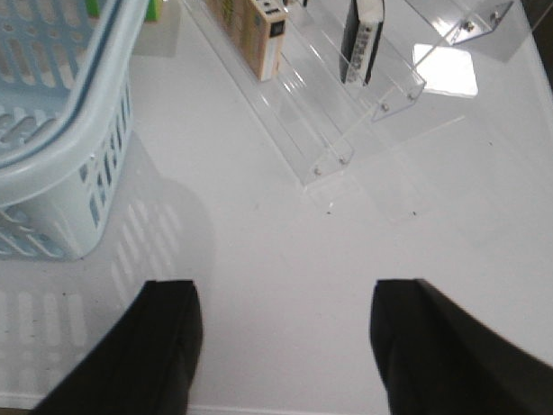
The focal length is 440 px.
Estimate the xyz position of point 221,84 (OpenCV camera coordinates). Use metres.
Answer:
(-0.062, -0.139, 0.495)

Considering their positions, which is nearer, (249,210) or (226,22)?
(249,210)

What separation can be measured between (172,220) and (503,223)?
327mm

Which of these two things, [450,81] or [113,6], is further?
[450,81]

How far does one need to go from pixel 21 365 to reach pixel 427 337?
0.344 meters

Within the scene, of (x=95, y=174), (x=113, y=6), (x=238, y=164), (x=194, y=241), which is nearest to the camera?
(x=113, y=6)

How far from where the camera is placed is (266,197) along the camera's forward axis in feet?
1.421

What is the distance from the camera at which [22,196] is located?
0.719ft

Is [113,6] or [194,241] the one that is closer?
[113,6]

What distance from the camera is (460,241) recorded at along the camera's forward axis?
436mm

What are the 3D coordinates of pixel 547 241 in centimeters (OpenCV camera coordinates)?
(27.0, 3.4, 44.8)

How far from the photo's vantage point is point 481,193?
0.466 m

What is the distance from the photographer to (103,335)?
357 mm

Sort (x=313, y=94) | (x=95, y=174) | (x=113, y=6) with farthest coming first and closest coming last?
(x=313, y=94)
(x=95, y=174)
(x=113, y=6)

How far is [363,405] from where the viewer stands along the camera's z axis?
14.01 inches

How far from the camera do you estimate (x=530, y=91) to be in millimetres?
551

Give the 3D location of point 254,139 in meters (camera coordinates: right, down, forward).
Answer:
(-0.023, -0.072, 0.465)

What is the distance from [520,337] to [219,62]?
41.3 centimetres

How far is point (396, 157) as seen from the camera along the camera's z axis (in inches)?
18.74

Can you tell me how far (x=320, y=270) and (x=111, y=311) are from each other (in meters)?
0.180

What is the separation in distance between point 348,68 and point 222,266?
0.210m

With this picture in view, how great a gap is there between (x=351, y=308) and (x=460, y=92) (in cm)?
31.1

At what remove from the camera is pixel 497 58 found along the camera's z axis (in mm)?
572
